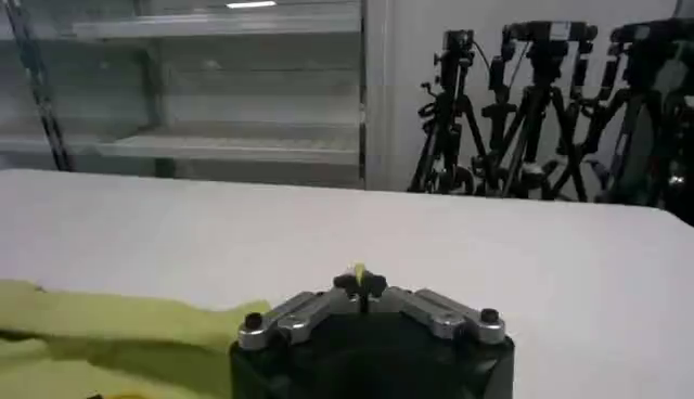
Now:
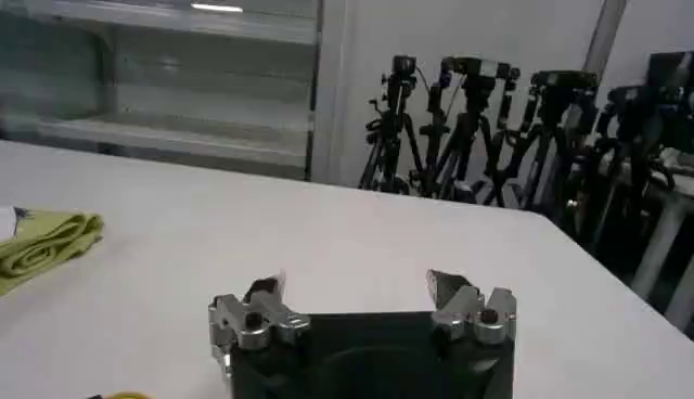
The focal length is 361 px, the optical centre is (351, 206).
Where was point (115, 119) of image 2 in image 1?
[167, 132]
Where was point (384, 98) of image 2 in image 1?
[437, 79]
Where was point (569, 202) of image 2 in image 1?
[673, 178]
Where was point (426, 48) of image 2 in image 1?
[479, 17]
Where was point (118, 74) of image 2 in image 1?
[165, 86]
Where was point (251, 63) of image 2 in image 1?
[291, 58]
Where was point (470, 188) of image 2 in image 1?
[541, 169]
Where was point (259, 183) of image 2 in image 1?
[317, 197]
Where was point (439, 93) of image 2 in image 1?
[502, 67]
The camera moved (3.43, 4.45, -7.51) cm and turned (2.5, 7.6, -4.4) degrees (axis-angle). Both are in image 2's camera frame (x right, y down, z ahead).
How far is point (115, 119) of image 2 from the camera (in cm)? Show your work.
Match in image 1: (167, 132)
Lens distortion: small
Without the rotation = (167, 132) rotated by (-2.5, -7.6, 4.4) degrees = (110, 126)
Parallax in y = 126 − 119 = 7 px, too small to triangulate
Estimated depth ≈ 136.3 cm
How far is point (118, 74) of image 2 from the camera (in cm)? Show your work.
Match in image 1: (165, 86)
Lens distortion: small
Without the rotation = (165, 86) rotated by (-2.5, -7.6, 4.4) degrees = (113, 78)
Parallax in x = 113 − 118 = -5 px, too small to triangulate
Estimated depth ≈ 145.7 cm
